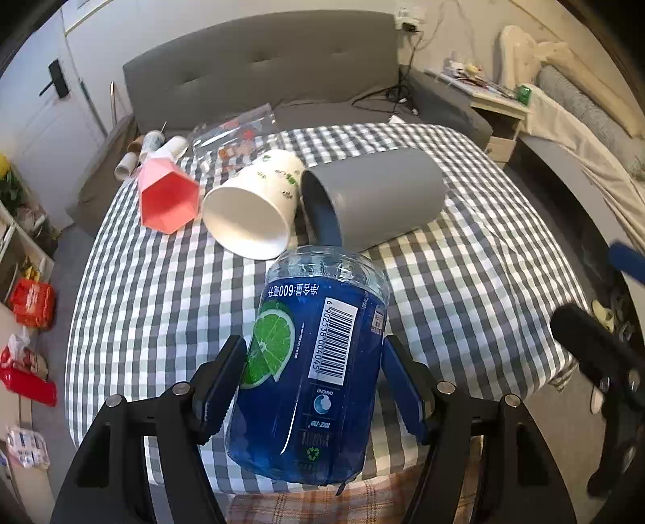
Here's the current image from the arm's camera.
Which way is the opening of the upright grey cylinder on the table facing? The grey cylinder isn't upright; it is lying on its side with its opening towards the white cup.
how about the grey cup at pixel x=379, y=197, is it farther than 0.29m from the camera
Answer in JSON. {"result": false}
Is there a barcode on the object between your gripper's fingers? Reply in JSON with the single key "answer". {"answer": "yes"}
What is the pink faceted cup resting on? the checkered tablecloth
